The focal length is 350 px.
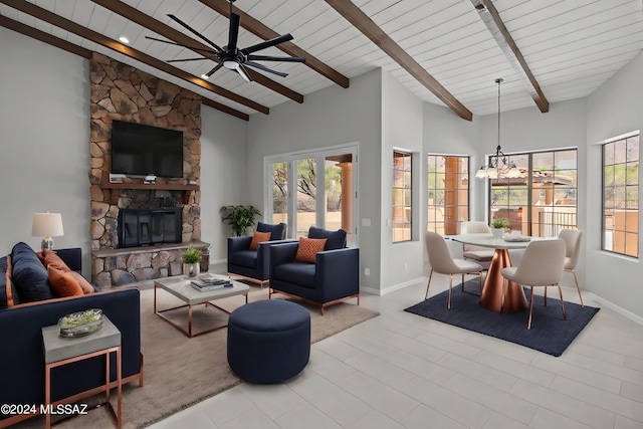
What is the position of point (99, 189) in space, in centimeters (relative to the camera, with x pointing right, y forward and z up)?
(-351, 548, 40)

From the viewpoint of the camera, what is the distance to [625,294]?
406 centimetres

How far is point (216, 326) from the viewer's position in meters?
3.63

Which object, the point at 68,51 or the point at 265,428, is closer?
the point at 265,428

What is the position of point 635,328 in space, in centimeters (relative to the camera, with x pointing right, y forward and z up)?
(330, 363, -119)

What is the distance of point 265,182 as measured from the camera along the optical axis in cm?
692

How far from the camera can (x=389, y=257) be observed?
498 centimetres

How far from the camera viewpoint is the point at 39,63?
5031 millimetres

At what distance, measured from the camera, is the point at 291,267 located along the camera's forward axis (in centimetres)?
432

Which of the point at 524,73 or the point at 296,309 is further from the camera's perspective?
the point at 524,73

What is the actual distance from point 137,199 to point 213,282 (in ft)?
10.7

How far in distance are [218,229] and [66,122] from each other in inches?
120

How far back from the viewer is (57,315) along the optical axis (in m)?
2.09

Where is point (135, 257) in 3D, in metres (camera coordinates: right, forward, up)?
(-2.99, 5.55, -0.69)

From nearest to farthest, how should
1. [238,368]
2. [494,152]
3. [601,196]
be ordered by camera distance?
1. [238,368]
2. [601,196]
3. [494,152]

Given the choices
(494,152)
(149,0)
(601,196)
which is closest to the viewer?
(149,0)

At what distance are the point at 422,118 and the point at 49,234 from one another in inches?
216

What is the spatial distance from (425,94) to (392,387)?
443 cm

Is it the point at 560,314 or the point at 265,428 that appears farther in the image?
the point at 560,314

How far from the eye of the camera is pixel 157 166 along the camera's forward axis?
5.99 meters

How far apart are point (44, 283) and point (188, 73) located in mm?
4492

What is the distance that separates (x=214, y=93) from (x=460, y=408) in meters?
6.28

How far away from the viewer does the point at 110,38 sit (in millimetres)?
4902
